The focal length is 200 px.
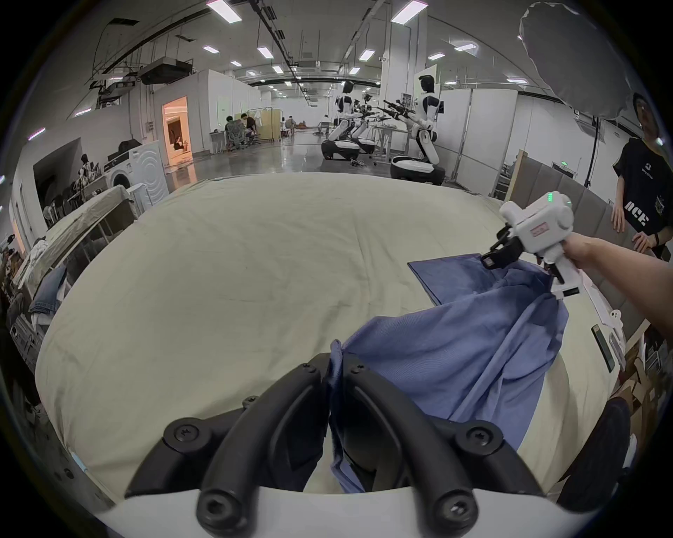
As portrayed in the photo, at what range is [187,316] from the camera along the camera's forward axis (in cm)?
24.4

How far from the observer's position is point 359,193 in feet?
2.180

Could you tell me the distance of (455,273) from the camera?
354mm

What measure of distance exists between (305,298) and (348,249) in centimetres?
14.9

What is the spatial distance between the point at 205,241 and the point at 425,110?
8.517 feet

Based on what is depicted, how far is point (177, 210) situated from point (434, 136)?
2.790 metres

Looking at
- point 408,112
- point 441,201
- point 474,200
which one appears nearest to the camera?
point 441,201

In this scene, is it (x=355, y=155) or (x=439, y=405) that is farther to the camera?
(x=355, y=155)

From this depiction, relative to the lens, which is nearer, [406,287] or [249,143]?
[406,287]

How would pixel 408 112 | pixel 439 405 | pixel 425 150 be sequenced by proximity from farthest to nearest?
pixel 425 150 → pixel 408 112 → pixel 439 405

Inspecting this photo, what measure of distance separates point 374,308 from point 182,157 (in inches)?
324.15

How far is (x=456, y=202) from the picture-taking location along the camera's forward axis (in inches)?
29.10

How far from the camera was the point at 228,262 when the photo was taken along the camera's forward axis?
1.133 ft

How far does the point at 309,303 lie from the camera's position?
0.284 m

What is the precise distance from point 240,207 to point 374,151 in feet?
15.856

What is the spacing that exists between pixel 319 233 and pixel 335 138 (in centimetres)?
366.6

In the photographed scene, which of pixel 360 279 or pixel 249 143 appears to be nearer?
pixel 360 279

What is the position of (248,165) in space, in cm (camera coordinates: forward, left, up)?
(338.1, 176.0, 209.3)

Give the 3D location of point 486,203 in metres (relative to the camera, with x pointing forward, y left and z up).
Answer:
(0.818, -0.786, 0.350)

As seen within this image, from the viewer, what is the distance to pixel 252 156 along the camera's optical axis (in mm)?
4169

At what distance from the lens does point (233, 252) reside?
0.372 meters

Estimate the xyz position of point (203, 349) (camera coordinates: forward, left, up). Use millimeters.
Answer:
(210, 175, -104)

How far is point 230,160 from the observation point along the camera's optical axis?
4.012 metres
